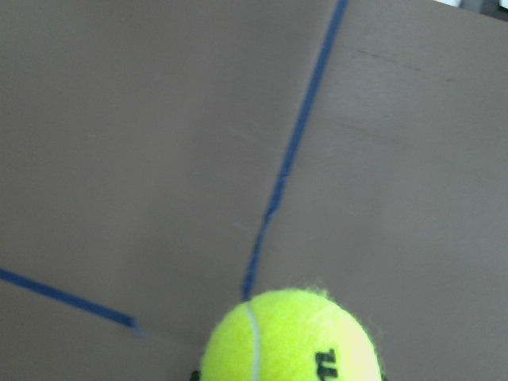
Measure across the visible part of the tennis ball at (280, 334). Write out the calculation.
True size ~ 6.0 cm
Edges: (211, 334), (367, 334)
Size in pixels = 367 - 211 = 156 px
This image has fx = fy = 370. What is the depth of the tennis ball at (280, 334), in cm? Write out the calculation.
Distance = focal length * true size / size in pixels = 370 * 6.0 / 156 = 14.2 cm
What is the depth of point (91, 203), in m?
0.35
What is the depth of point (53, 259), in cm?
35.0
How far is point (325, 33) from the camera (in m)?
0.37
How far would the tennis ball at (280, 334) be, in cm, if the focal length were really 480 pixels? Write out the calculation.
Distance = focal length * true size / size in pixels = 480 * 6.0 / 156 = 18.5 cm
